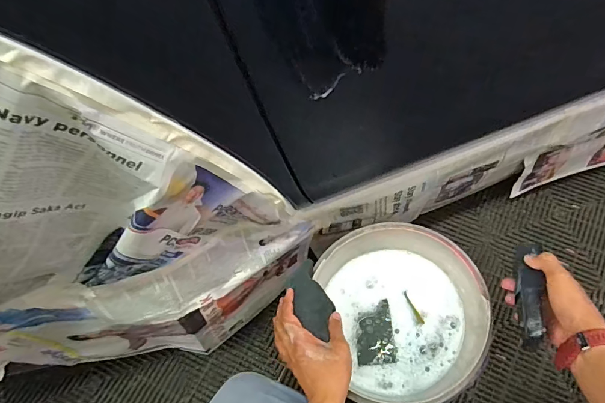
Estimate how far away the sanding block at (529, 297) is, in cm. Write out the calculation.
Edge pixels: (531, 244), (532, 350)
Actual span: about 14.0 cm
Span in pixels = sqrt((532 - 531)^2 + (350 - 244)^2) = 106 px
Focal length: about 370 px
Distance from the camera = focal length * actual span / span in pixels = 370 * 14.0 / 106 = 48.9 cm
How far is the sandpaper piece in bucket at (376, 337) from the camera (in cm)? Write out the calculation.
Edge pixels: (382, 299), (390, 363)
Actual span: about 12.0 cm
Span in pixels = sqrt((390 - 382)^2 + (363 - 299)^2) = 64 px
Distance from the camera = focal length * actual span / span in pixels = 370 * 12.0 / 64 = 69.4 cm
